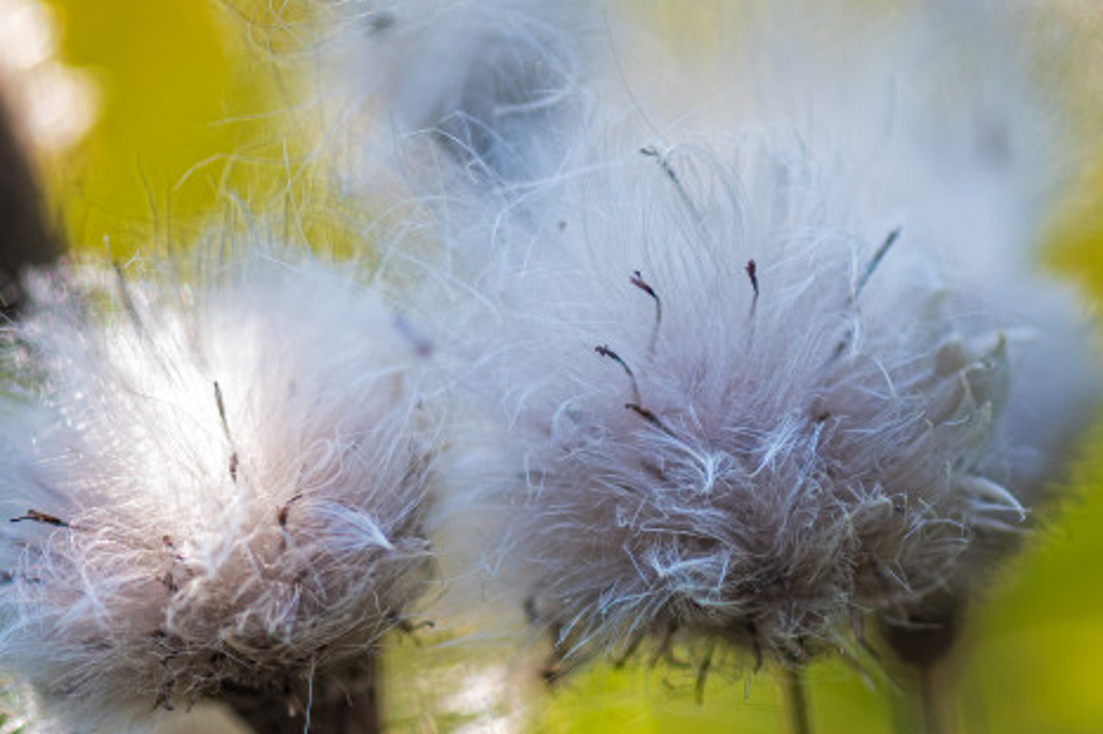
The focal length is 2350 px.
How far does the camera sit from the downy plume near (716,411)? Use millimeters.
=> Its depth is about 105 millimeters.
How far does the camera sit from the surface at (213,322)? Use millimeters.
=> Its depth is about 107 millimeters.
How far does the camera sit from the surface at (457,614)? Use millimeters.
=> Its depth is about 108 millimeters.
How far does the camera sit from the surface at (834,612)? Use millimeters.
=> Its depth is about 104 millimeters.
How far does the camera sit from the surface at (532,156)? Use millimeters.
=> Its depth is about 116 millimeters.
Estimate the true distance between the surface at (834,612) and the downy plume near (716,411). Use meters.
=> Estimated: 0.010 meters.
